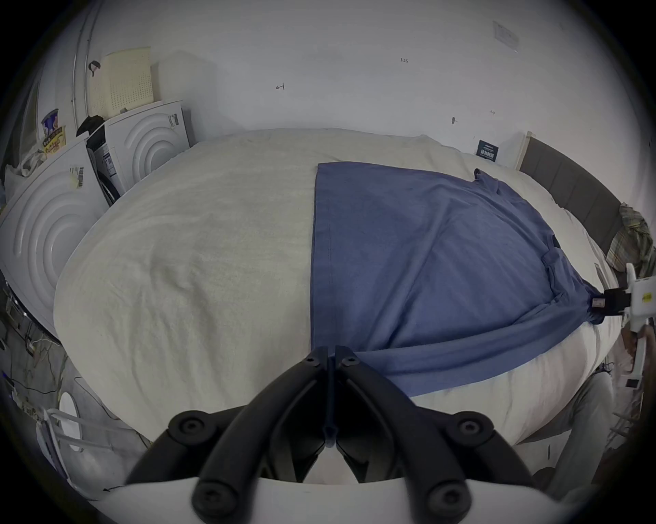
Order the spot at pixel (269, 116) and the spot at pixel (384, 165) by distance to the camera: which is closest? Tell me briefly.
The spot at pixel (384, 165), I think.
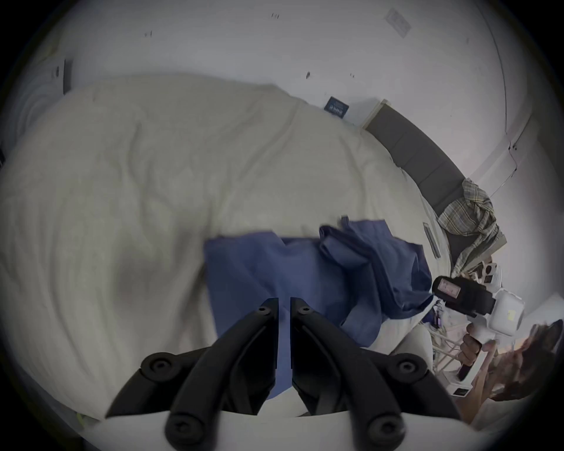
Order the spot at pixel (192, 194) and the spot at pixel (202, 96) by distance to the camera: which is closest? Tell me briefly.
The spot at pixel (192, 194), I think.
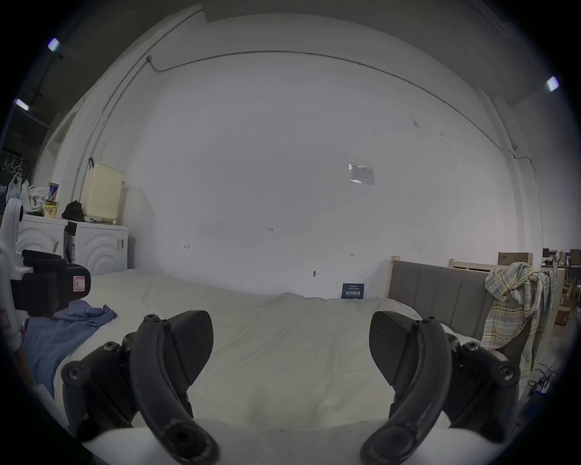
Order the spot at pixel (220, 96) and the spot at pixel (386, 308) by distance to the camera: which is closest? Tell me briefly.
The spot at pixel (386, 308), I think.
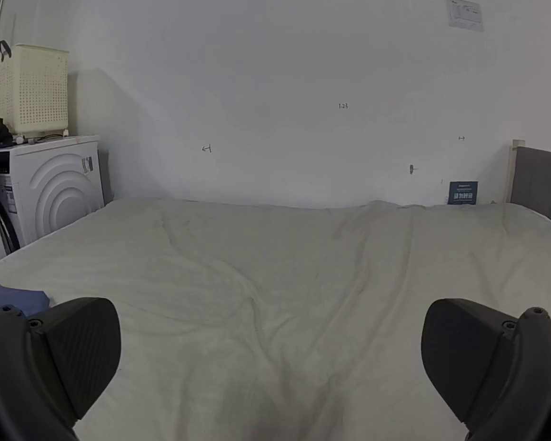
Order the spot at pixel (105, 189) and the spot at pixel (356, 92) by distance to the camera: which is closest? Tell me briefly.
The spot at pixel (356, 92), I think.
